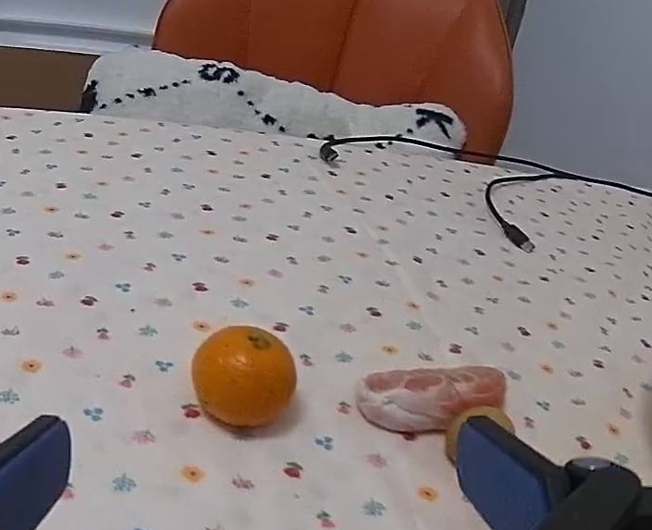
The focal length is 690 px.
Input: Camera-to-pixel 551,313 range, in mm? No need to be exact.
Output: 394 millimeters
Input: Please give distance of pixel 467,191 from the dotted tablecloth at 53,272. I need it in mm. No need to be exact.
Output: 334 millimeters
Input: I'd like the distance from the camera to the dotted tablecloth at 53,272. I need it in mm. No need to be exact.
Output: 309 millimeters
